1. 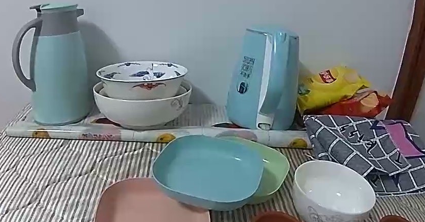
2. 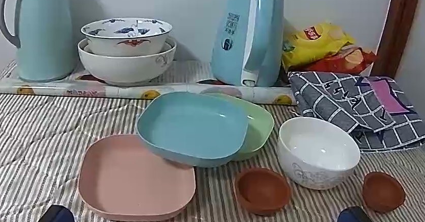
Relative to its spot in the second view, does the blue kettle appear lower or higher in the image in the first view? Lower
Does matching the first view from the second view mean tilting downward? No
